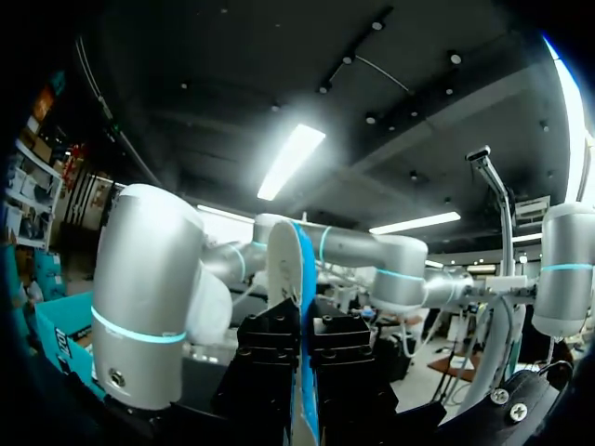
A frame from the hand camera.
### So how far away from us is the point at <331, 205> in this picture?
About 413.9 cm from the camera.

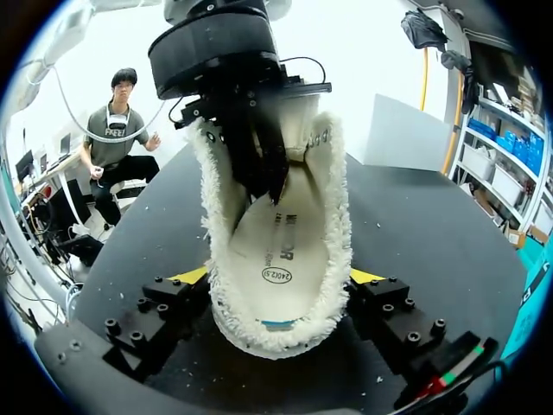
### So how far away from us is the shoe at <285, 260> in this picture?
About 10.6 cm from the camera.

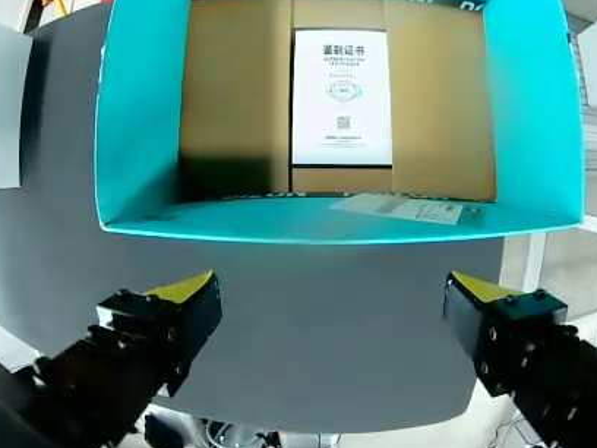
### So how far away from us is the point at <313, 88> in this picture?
About 32.7 cm from the camera.

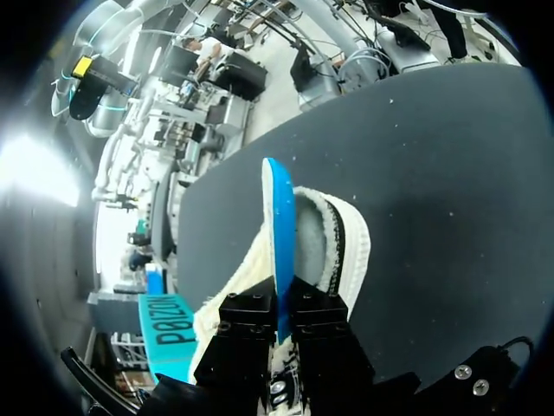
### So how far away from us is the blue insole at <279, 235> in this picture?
About 8.8 cm from the camera.

